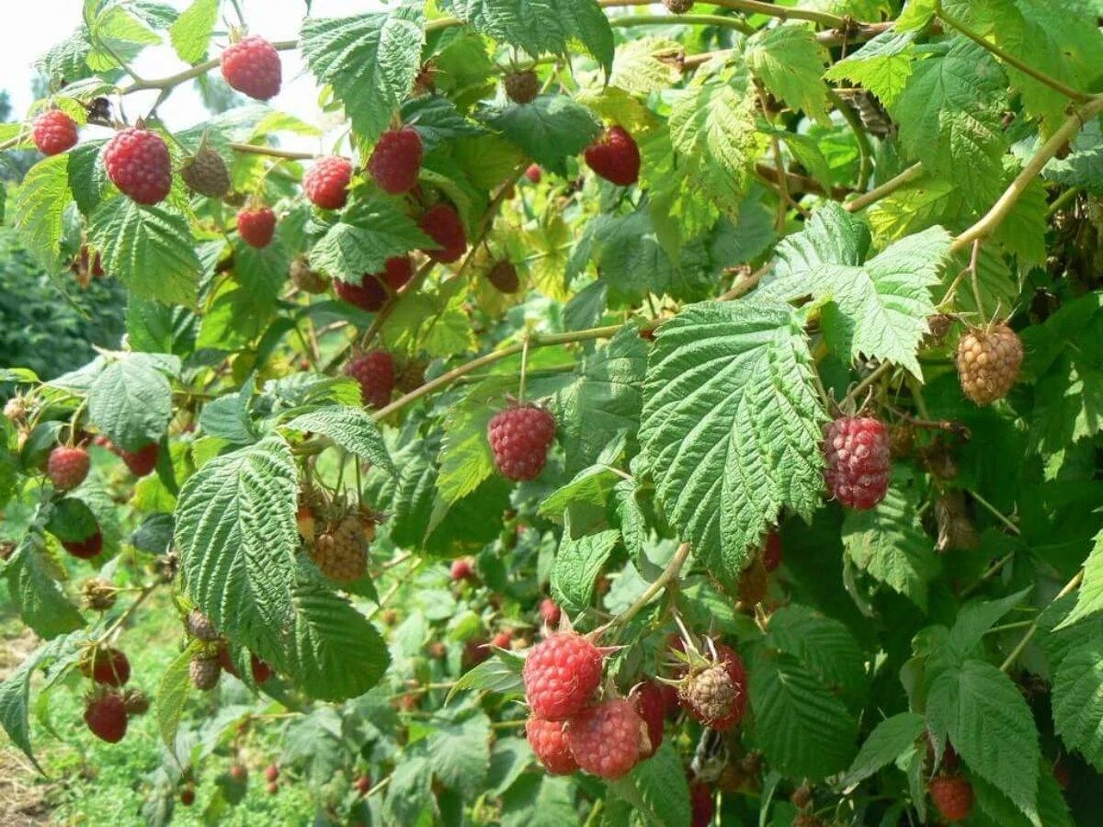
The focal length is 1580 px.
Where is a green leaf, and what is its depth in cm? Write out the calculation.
Location: (733, 424)
Edge pixels: (730, 575), (733, 302)
Apparent size = sqrt((733 - 730)^2 + (575 - 302)^2) = 273 px
Physical size ≈ 7.3 cm
Distance = focal length * physical size / apparent size = 1580 * 7.3 / 273 = 42.2 cm
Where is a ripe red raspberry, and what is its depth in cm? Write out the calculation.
Location: (857, 461)
Edge pixels: (854, 417), (860, 509)
Apparent size = sqrt((860 - 854)^2 + (509 - 417)^2) = 92 px
Physical size ≈ 2.4 cm
Distance = focal length * physical size / apparent size = 1580 * 2.4 / 92 = 41.2 cm
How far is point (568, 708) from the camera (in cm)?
43.3
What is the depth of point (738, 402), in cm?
42.2
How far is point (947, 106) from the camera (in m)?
0.50
